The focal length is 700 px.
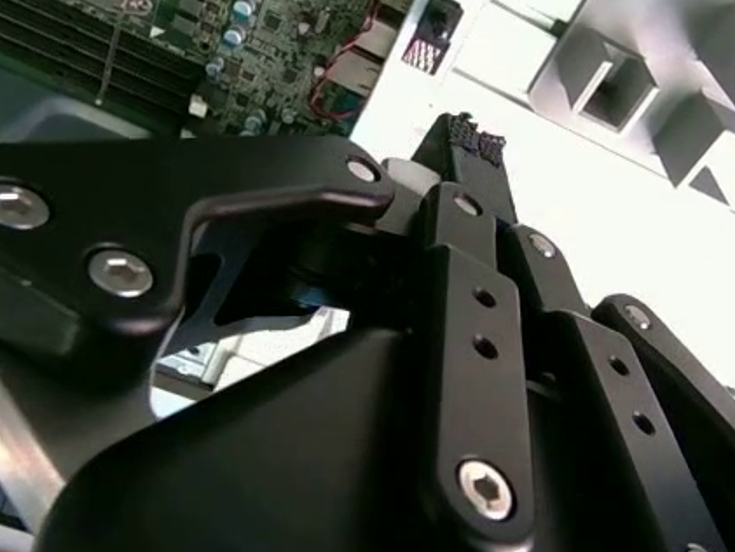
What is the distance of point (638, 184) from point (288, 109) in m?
0.199

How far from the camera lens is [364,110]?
19.3 centimetres

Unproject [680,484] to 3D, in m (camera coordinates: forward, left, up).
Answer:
(0.082, -0.038, -0.026)

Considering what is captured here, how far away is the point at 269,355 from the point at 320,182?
160 millimetres

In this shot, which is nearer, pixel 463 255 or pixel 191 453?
pixel 191 453

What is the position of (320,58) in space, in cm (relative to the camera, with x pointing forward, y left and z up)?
(34.0, 2.3, 10.6)

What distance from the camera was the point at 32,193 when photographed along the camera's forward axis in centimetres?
7.9

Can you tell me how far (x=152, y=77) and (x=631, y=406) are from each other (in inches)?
12.61

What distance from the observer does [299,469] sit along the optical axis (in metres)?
0.070

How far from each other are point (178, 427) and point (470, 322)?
40mm

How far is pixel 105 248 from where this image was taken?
0.078 metres

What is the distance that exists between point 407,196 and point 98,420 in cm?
7.5

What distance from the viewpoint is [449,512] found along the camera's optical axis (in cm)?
6.3

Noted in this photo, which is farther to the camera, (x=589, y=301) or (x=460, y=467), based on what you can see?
(x=589, y=301)

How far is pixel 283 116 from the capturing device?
359 millimetres

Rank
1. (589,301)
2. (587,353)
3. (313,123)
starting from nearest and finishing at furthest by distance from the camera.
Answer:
(587,353) < (313,123) < (589,301)

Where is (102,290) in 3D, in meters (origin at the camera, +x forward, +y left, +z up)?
(0.072, 0.027, -0.002)

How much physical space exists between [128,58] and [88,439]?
31.7 centimetres

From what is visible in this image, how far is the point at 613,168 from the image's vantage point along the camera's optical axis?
38.2cm

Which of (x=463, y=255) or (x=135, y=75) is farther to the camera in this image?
(x=135, y=75)

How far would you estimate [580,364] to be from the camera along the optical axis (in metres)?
0.099

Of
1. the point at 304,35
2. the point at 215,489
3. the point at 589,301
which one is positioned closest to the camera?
the point at 215,489

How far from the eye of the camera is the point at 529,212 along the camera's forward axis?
40.5 cm
